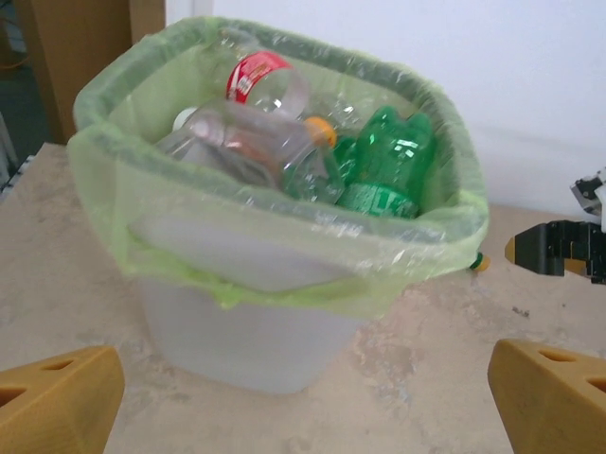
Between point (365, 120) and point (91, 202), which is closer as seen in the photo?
point (91, 202)

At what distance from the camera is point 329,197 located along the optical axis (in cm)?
24.7

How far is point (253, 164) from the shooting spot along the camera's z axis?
24.5cm

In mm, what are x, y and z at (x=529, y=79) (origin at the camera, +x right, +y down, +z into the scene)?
(385, -242, 609)

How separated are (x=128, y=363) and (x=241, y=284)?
0.837 feet

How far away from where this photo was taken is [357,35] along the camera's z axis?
54.7 centimetres

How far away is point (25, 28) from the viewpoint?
1.124m

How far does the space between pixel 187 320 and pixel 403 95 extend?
282mm

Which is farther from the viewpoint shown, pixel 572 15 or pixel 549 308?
pixel 549 308

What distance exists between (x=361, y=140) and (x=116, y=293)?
352 mm

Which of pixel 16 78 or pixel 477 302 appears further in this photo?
pixel 16 78

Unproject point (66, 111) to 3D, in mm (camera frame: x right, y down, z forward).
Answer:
(-839, -410, 1318)

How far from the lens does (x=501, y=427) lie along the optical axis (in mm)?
448

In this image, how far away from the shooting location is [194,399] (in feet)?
1.278

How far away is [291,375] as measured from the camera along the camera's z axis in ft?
1.116

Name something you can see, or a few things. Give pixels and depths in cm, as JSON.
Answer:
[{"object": "bin", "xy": [284, 270], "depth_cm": 20.8}]

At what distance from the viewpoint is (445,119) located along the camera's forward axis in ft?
1.000

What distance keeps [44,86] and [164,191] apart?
1.427m
